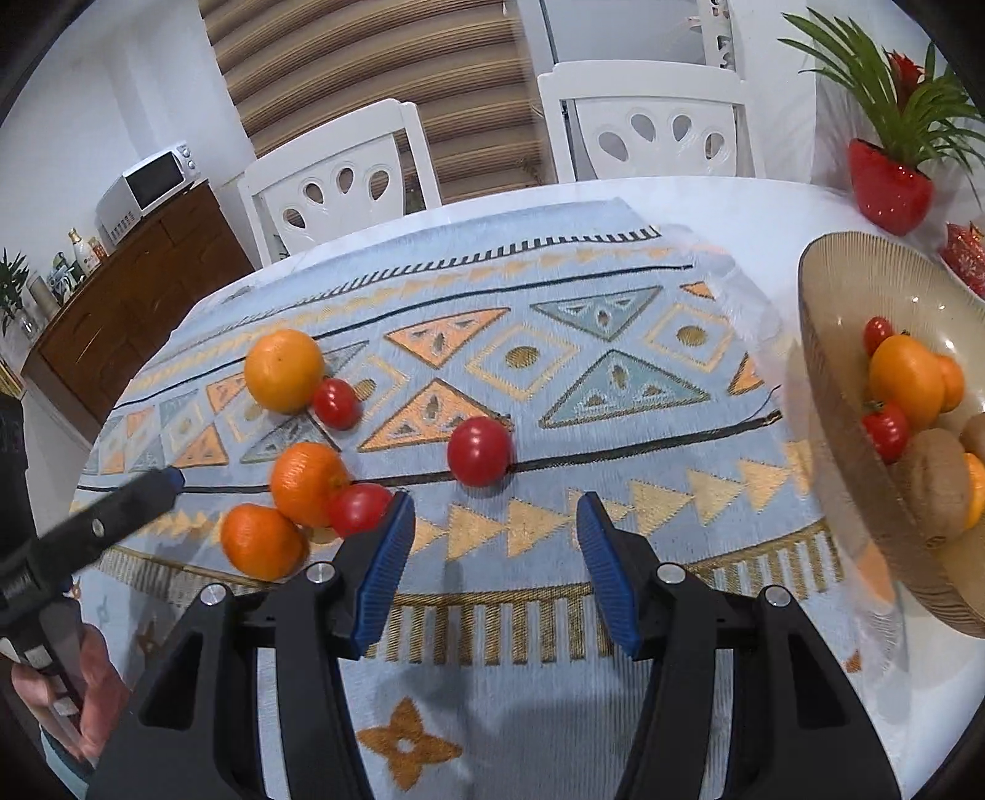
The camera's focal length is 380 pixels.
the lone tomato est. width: 0.029 metres
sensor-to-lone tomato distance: 0.160 metres
